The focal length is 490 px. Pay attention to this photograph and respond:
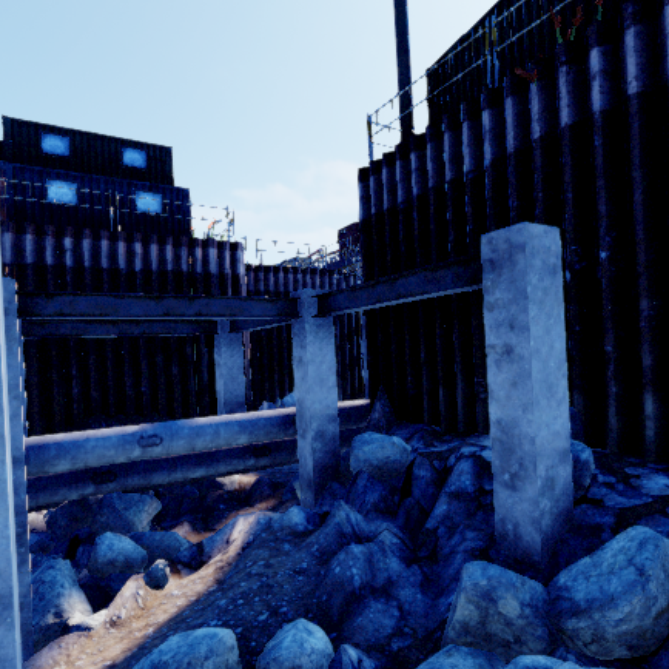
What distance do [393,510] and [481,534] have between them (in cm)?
216

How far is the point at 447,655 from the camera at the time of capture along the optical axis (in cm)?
394

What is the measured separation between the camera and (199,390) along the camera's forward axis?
708 inches

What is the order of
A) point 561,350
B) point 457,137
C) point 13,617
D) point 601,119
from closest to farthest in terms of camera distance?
point 13,617, point 561,350, point 601,119, point 457,137

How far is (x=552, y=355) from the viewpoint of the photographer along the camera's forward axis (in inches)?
203

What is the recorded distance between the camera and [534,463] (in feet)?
16.2

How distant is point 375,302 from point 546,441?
11.8 feet

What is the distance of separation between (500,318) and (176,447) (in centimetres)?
720

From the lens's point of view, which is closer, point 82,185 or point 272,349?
point 82,185

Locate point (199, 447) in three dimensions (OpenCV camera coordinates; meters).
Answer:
(-2.72, 2.34, 10.24)

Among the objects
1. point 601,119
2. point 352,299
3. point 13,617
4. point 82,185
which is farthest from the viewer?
point 82,185

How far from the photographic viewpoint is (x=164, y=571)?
7682mm

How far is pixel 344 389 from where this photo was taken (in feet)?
84.3

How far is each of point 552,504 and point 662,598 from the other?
4.85 ft

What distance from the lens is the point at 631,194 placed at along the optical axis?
646cm

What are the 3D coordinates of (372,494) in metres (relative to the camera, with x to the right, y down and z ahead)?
(0.64, 2.60, 7.88)

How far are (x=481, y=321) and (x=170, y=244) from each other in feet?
41.3

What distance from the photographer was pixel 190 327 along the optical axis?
44.3ft

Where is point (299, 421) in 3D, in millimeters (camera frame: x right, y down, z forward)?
(-640, 1712, 9617)

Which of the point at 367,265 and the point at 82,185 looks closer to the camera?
the point at 367,265

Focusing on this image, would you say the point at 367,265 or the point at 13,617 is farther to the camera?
the point at 367,265

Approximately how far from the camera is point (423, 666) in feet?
13.3

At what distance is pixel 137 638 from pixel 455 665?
431 cm
